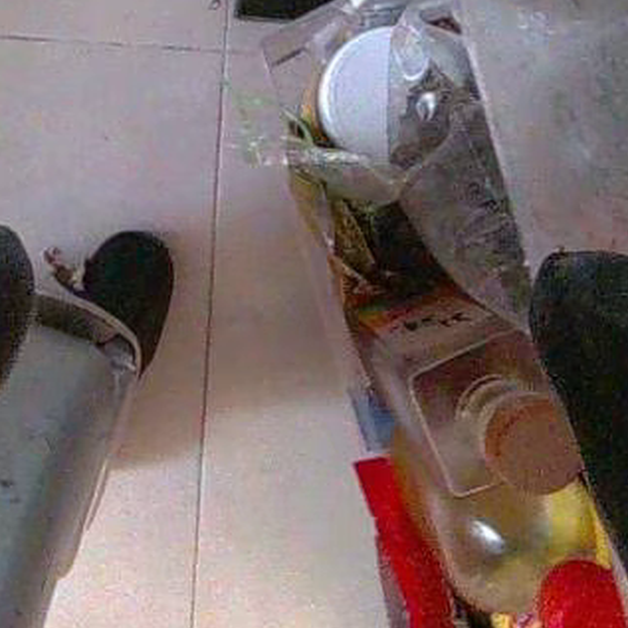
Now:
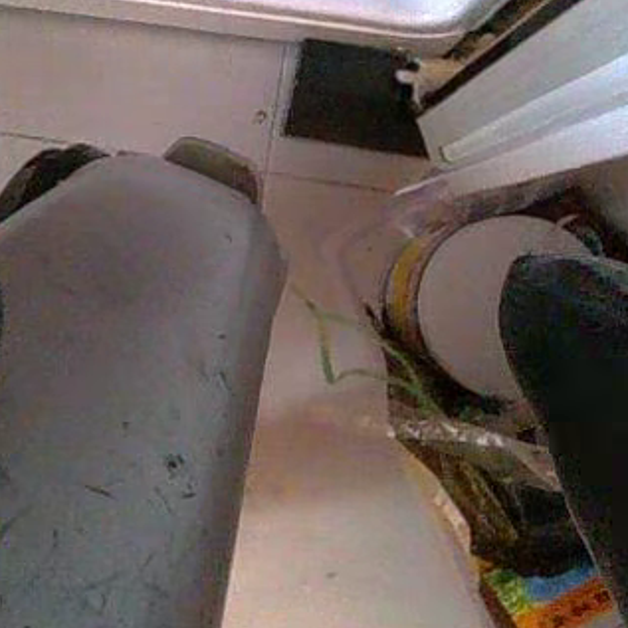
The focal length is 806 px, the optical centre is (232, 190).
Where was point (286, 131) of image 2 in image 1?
[239, 14]
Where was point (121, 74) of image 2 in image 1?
out of view
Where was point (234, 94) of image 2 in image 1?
out of view
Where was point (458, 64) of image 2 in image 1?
out of view
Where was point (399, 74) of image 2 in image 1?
out of view
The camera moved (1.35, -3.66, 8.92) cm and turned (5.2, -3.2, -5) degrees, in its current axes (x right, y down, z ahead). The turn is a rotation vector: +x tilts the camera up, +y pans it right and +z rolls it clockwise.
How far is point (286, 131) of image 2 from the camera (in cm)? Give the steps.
In image 1: (239, 14)
Lens distortion: small
Corrected for the turn = (239, 14) rotated by (-5.2, 3.2, 5) degrees = (296, 92)
Disparity in y = 92 − 131 = -39 px
Pixels from centre = 92 − 190 = -98 px
Depth = (focal length × move down − pixels from centre × move ahead) / disparity = (806 × (-3.66) − (-98) × 8.92) / (-39) = (-2949.96 − (-874.16)) / (-39) = -2075.8 / (-39) = 53.2 cm
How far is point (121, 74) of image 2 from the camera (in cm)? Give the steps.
In image 1: out of view, so can't triangulate
Depth ≈ 54.6 cm
